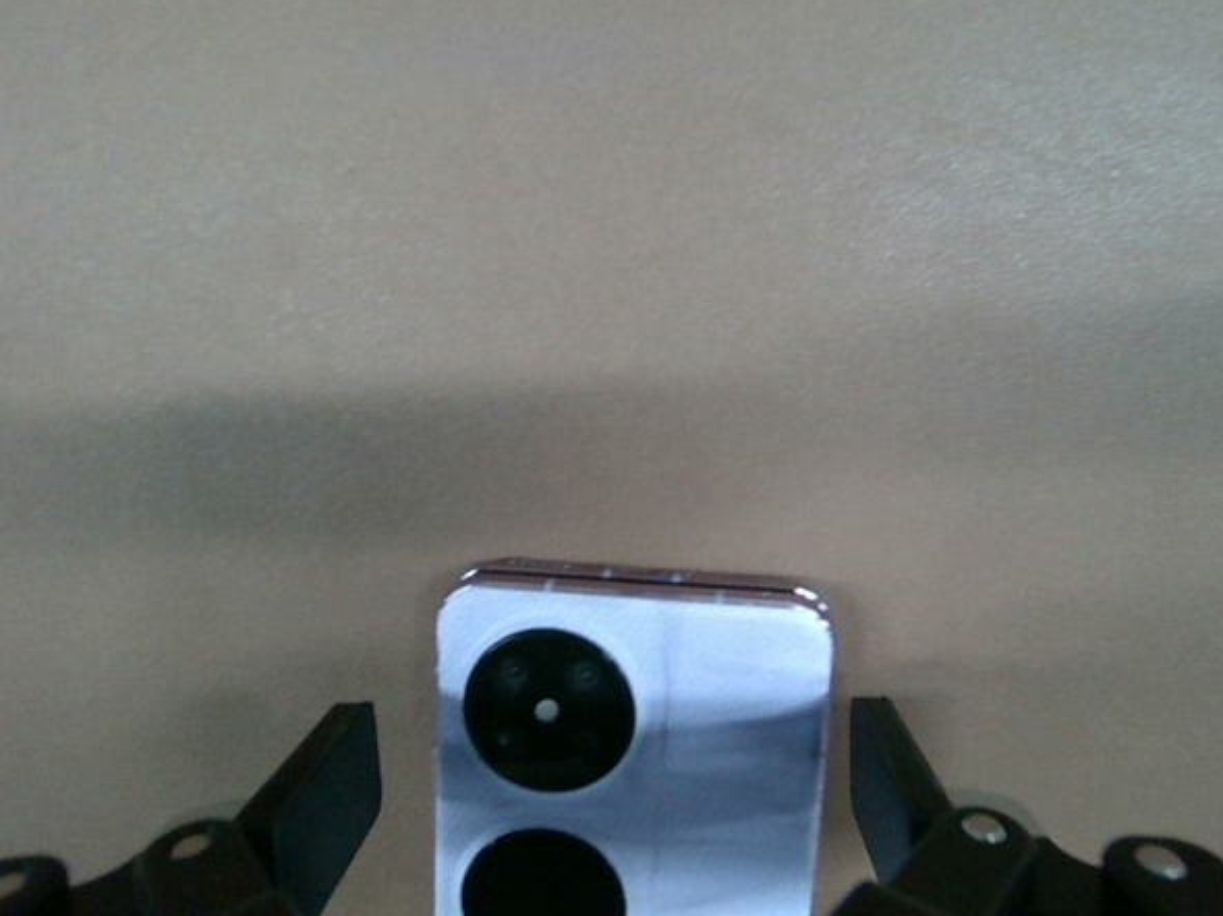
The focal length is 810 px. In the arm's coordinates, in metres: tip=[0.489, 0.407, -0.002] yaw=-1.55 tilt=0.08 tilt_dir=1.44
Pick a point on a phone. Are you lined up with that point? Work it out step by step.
Phone: at (633, 718)
Spot straight below the gripper: (615, 713)
Offset right in the image ≈ 0.006 m
Offset up in the image ≈ 0.010 m
Image right, in the arm's axes = (cos(yaw), sin(yaw)) = (cos(-1.55), sin(-1.55)) = (0.021, -1.000)
Image up, in the arm's axes = (-sin(yaw), cos(yaw)) = (1.000, 0.021)
Move = offset right × image right + offset up × image up = 0.006 × (0.021, -1.000) + 0.010 × (1.000, 0.021) = (0.010, -0.006) m
Goal = tip + move = (0.489, 0.407) + (0.010, -0.006) = (0.499, 0.401) m
Distance to move = √(0.010² + (-0.006)²) = 0.012 m
Lined up (within 0.02 m)? 0.012 < 0.02, so yes
